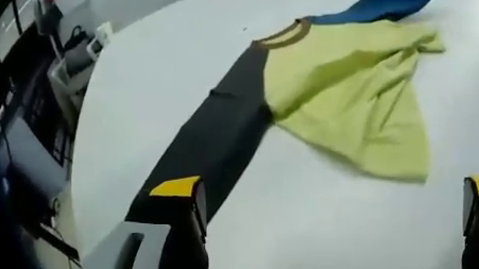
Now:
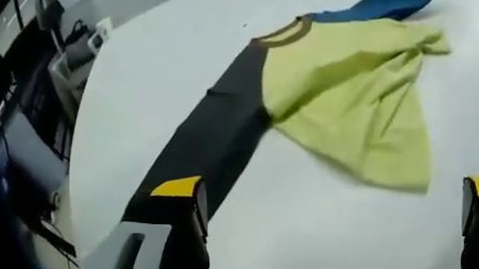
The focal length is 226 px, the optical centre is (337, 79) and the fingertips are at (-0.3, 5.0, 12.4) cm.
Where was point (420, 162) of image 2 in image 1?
[418, 154]
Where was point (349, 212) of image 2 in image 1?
[351, 207]
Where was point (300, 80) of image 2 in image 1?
[300, 79]
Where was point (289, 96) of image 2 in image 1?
[290, 94]
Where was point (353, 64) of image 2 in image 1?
[350, 63]
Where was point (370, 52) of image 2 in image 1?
[367, 51]
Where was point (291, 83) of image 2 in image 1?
[292, 82]
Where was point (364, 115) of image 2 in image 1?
[363, 111]
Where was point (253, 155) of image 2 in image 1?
[255, 153]
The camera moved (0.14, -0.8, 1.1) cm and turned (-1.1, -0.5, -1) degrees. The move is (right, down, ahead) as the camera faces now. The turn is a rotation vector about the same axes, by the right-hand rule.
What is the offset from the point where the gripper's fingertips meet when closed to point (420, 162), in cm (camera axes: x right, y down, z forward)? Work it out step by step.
In image 1: (418, 154)
Lens distortion: too large to triangulate
Depth by eye ≈ 21.9 cm
Right of the camera ≈ 8.9 cm
Down from the camera ≈ 8.9 cm
From the fingertips = (right, down, depth) - fingertips = (8.9, 8.9, 21.9) - (-0.3, 5.0, 12.4) = (9.2, 3.9, 9.5) cm
Between the fingers? no
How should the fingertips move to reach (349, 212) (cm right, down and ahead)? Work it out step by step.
In image 1: (351, 207)
Lens distortion: too large to triangulate
Depth by eye ≈ 18.4 cm
Right of the camera ≈ 1.1 cm
Down from the camera ≈ 12.3 cm
From the fingertips = (right, down, depth) - fingertips = (1.1, 12.3, 18.4) - (-0.3, 5.0, 12.4) = (1.4, 7.3, 6.0) cm
Between the fingers? no
